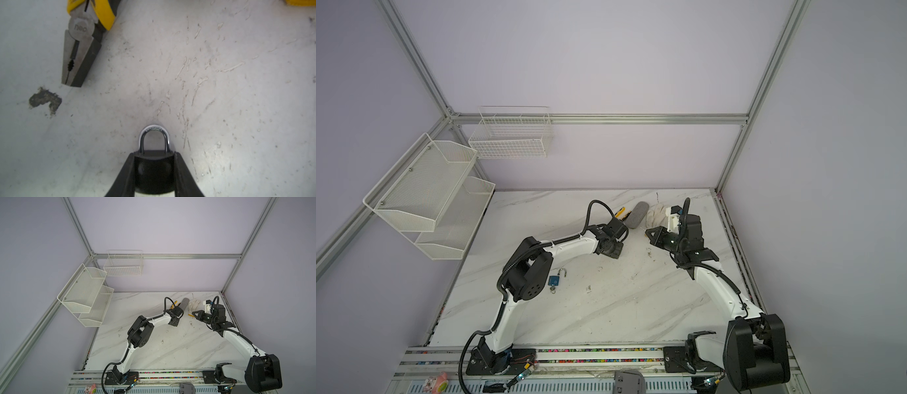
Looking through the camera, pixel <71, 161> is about 10.3cm away.
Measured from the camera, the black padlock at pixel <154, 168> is 8.2cm away.
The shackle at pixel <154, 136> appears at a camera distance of 9.8cm.
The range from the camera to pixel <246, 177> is 9.5cm.
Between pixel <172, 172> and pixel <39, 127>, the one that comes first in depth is pixel <172, 172>.
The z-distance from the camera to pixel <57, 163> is 10.4cm.
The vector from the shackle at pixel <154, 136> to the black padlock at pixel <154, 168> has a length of 2.3cm.
